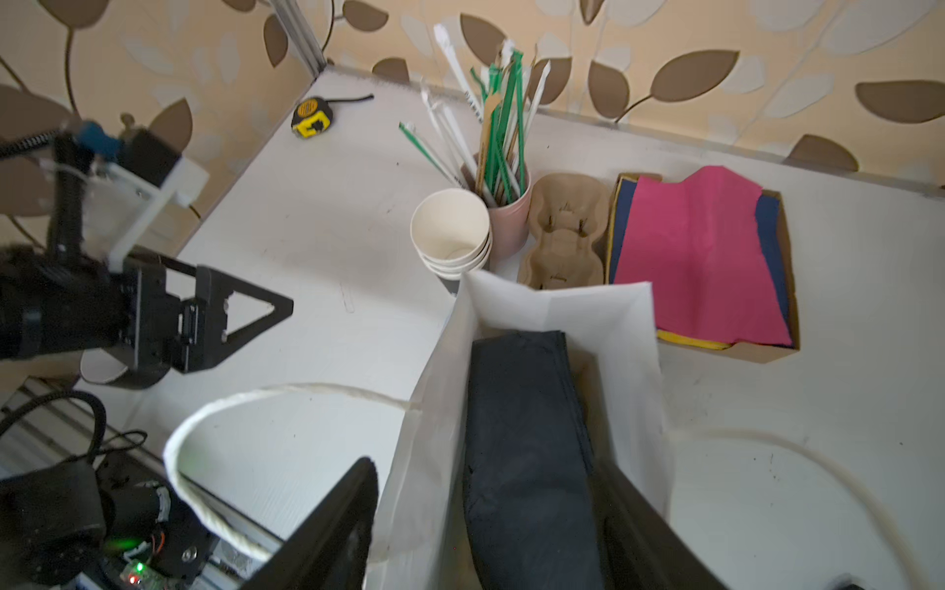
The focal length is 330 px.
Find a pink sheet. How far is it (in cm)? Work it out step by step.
Pixel: (690, 249)
Opposite edges: (681, 182), (707, 339)
Apparent span = √((707 - 681)² + (339 - 182)²) = 159 px
Physical span ≈ 20.6 cm
Depth = focal length · physical span / apparent span = 330 · 20.6 / 159 = 42.8 cm
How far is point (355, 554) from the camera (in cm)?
8.4
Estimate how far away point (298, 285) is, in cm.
52.1
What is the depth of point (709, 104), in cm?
52.6
